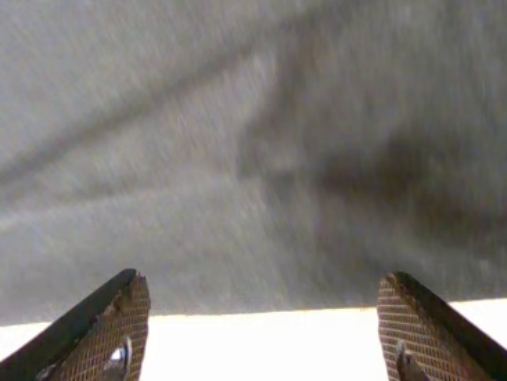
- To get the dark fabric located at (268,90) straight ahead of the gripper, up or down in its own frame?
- Up
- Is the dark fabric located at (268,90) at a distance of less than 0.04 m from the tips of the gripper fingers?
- Nope
